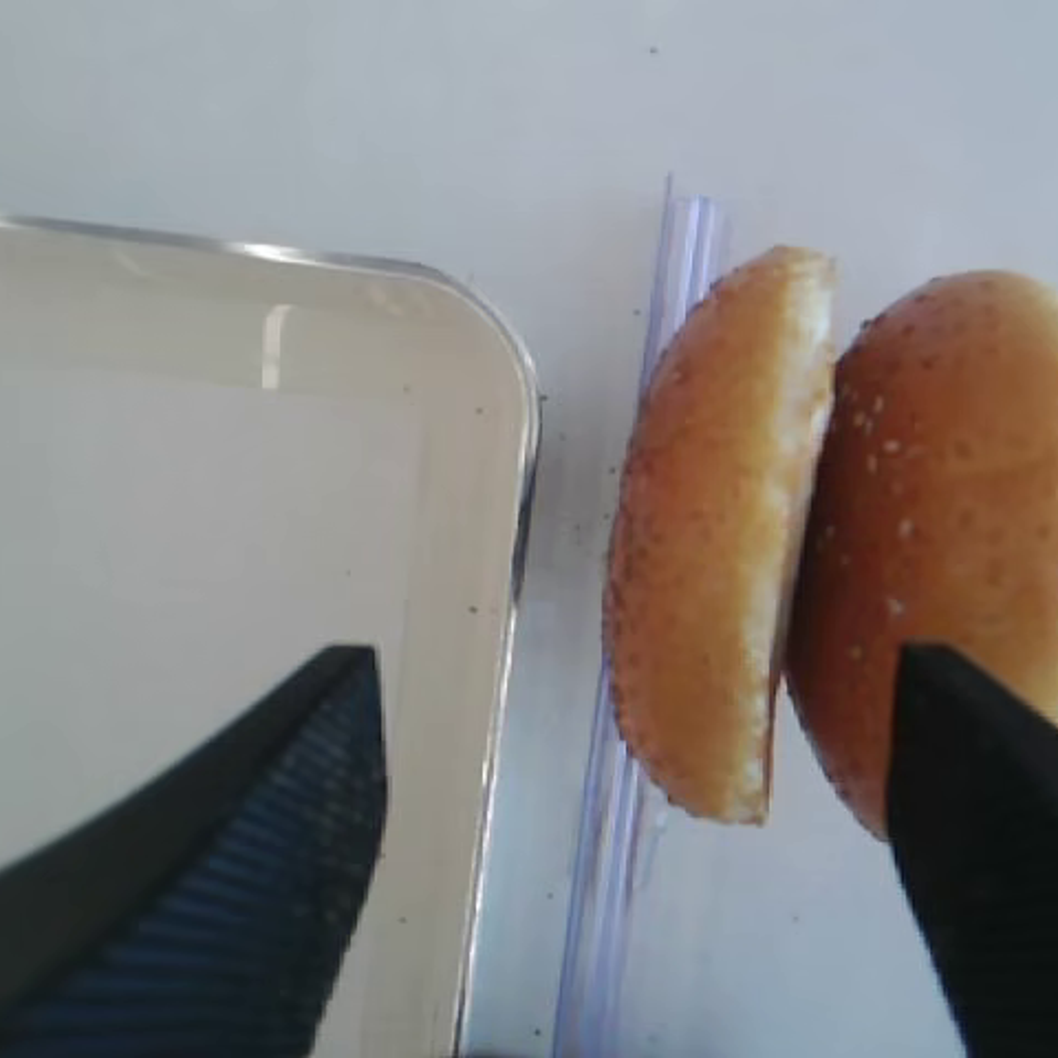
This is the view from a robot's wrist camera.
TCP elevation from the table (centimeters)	11.6
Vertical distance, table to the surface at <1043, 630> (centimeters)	10.0
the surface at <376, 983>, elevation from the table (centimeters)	0.0
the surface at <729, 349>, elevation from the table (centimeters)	9.0
